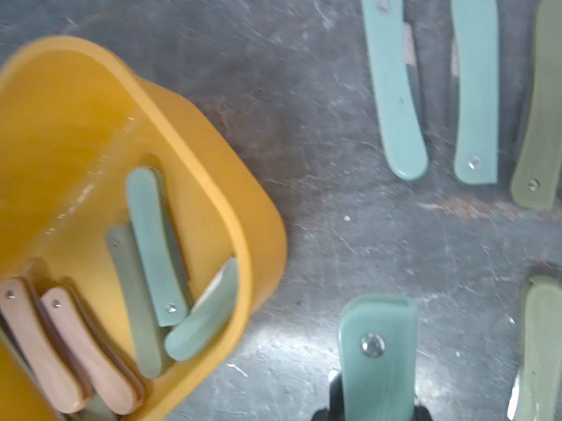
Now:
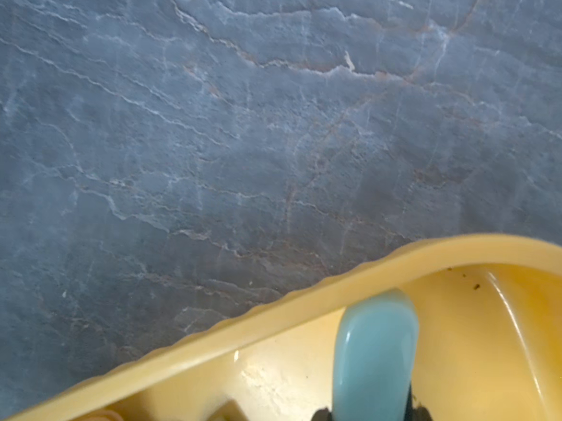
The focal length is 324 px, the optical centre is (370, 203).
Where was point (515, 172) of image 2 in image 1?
[175, 38]
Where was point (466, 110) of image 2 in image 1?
[135, 16]
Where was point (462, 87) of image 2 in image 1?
[128, 4]
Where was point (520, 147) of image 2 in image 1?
[171, 21]
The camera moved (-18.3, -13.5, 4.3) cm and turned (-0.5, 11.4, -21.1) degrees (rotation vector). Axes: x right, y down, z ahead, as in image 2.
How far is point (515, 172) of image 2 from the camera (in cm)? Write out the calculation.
Same point in image 1: (175, 38)
Lens distortion: small, but non-square pixels can throw off triangulation
Depth by eye ≈ 14.1 cm
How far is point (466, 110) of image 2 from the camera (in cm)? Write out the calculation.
Same point in image 1: (135, 16)
Lens distortion: small, but non-square pixels can throw off triangulation
Depth by eye ≈ 13.9 cm
